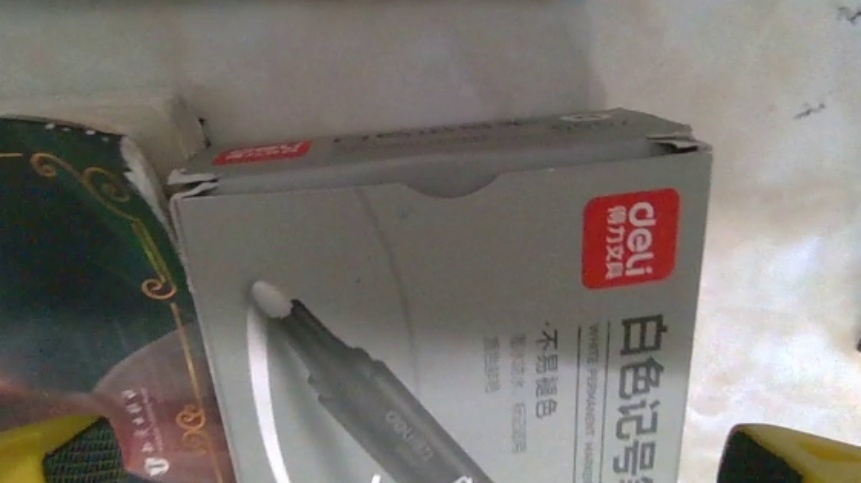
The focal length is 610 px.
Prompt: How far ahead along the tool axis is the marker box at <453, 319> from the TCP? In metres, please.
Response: 0.013 m

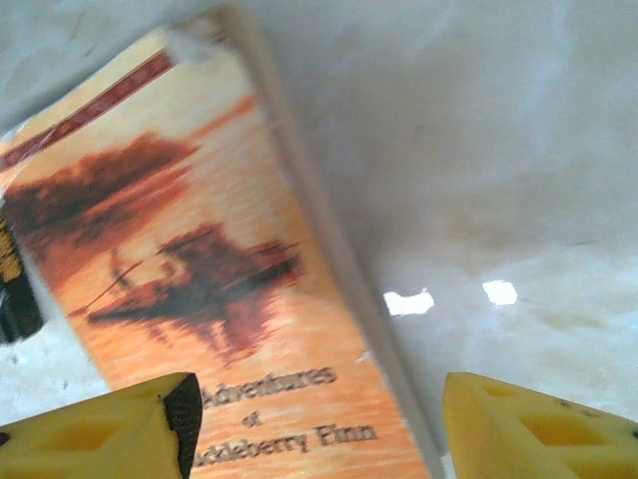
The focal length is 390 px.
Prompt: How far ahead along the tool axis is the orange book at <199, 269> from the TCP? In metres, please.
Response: 0.037 m

